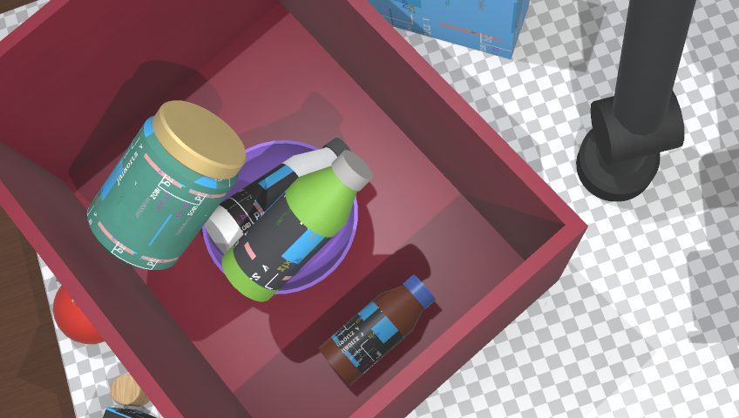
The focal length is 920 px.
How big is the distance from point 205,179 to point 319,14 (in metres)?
0.206

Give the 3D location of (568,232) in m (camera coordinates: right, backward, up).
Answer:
(0.134, -0.619, -0.016)

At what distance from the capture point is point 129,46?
0.803 metres

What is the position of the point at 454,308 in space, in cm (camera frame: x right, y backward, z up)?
(7.7, -83.1, -9.0)

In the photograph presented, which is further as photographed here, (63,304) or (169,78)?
(169,78)

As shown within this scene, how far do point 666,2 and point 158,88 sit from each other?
1.656 ft

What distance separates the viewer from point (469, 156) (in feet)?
2.342

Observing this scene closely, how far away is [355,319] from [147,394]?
22.9 centimetres

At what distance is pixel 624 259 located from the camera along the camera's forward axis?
82.8 centimetres

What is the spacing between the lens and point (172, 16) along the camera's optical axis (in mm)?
814

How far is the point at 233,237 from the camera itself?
744 millimetres

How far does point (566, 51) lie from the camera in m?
0.882

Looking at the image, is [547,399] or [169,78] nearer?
[547,399]

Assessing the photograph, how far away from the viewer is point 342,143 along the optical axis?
2.610 feet

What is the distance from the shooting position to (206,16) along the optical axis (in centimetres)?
85.0

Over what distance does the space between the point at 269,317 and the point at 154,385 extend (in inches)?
9.10

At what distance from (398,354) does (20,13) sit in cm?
53.1

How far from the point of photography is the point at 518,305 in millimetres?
724

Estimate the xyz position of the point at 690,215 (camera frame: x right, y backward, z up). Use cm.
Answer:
(29.1, -83.2, -0.6)

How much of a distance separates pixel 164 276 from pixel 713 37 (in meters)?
0.567
